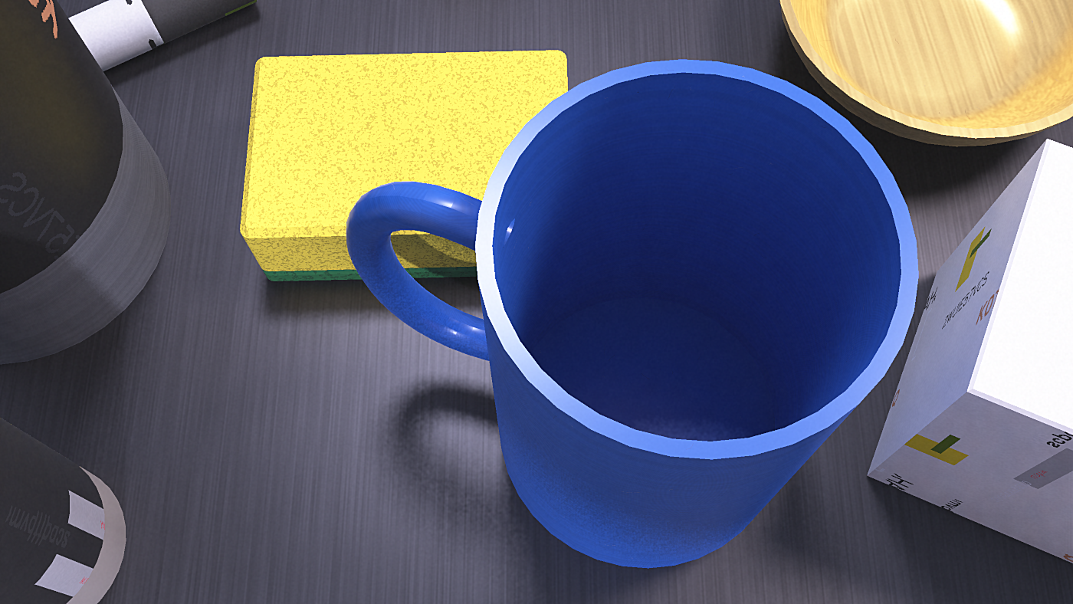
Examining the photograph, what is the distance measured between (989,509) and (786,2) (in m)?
0.151

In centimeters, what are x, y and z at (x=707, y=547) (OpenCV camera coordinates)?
(4.3, 6.1, 26.5)

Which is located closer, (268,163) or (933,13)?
(268,163)

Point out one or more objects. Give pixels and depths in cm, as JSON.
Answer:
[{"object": "battery", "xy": [144, 24], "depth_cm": 32.9}]

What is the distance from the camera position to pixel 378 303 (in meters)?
0.308

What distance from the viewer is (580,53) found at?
1.121ft

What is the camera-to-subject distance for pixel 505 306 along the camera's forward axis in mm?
235

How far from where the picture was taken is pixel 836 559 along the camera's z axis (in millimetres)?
280

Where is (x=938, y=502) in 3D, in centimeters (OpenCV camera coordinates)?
(10.6, 5.3, 28.2)

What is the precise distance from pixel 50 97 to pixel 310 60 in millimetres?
80

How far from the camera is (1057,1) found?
0.331 metres

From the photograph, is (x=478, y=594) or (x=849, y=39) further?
(x=849, y=39)

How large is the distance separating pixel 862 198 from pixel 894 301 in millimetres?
25

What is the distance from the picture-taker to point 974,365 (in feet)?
0.730

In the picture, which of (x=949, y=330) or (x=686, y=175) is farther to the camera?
(x=949, y=330)

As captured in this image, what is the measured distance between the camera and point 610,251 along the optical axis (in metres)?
0.272

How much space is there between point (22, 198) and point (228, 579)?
0.109 metres

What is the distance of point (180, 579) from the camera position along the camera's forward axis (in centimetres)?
27.9
